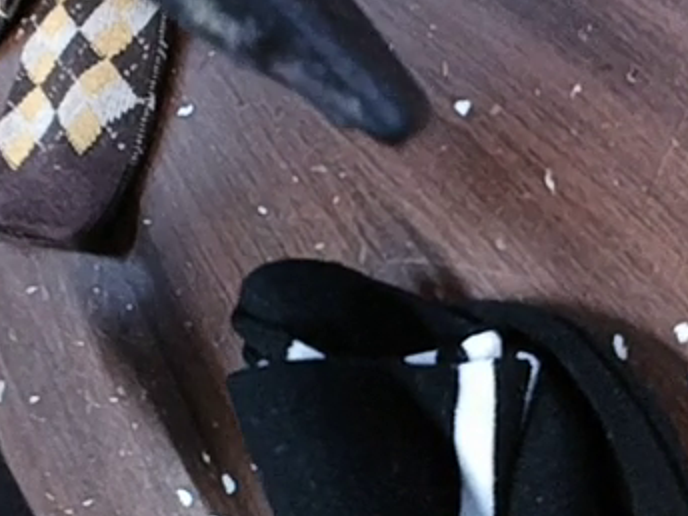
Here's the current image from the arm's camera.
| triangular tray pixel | Triangular tray not visible |
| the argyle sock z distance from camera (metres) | 0.183 |
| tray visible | No |
